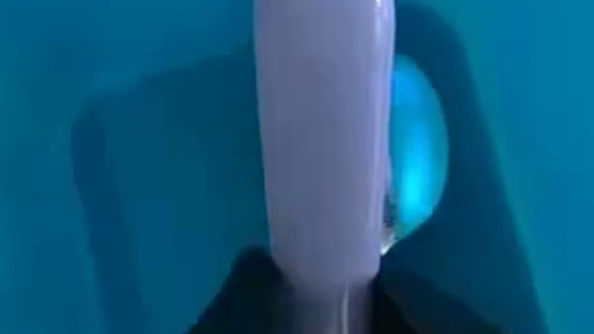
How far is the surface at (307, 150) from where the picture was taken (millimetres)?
83 millimetres
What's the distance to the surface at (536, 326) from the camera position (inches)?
6.4 inches
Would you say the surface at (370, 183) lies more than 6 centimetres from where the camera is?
yes
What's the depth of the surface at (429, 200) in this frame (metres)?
0.159 metres
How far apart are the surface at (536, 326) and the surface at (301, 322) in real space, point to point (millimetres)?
87 millimetres
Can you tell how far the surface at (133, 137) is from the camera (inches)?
7.0 inches
